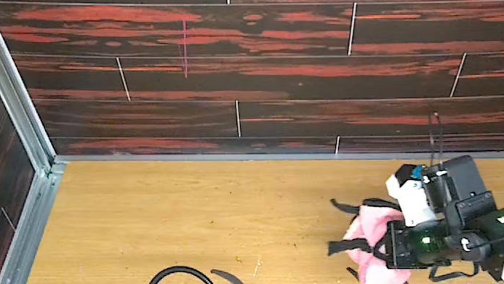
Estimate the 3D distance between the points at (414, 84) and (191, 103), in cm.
46.3
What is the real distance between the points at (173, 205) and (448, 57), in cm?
63.5
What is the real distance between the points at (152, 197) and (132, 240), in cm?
12.1
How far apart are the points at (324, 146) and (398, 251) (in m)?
0.556
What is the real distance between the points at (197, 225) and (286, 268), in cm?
21.2
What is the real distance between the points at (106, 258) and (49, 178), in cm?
29.3
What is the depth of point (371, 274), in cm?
78.8
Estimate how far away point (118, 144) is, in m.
1.238
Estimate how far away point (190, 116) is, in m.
1.160
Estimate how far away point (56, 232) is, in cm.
111.0
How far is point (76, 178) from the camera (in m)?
1.207
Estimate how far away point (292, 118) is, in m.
1.163
